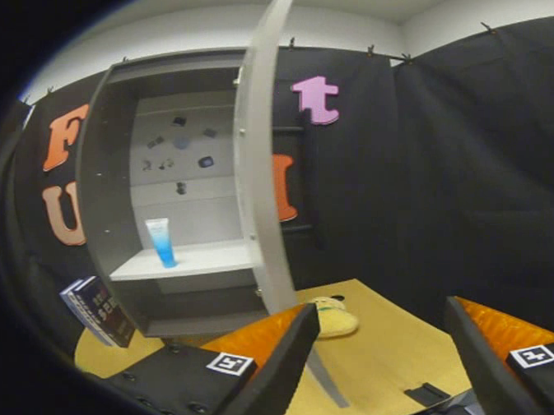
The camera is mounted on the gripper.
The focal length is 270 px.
Tell me the distance between the camera and point (189, 254).
=> Roughly 27.6 inches from the viewpoint.
Measure the straight-line distance from the tube at (160, 242) to the wooden table at (387, 352).
=> Around 23.4 inches, point to point.
Between the white shelf at (197, 260) and point (297, 166), which is nearer the lens?
=> Looks like the white shelf at (197, 260).
Looking at this photo, what's the depth of the soft yellow toy at (337, 317)?
=> Estimated at 27.2 inches.
Work out how far point (436, 265) is from the camera's viewpoint.
=> Point (436, 265) sits about 39.3 inches away.
The wooden table at (387, 352) — depth?
=> It's 20.4 inches away.
Looking at this photo, what's the depth of the tube at (160, 242)?
=> Its depth is about 22.3 inches.
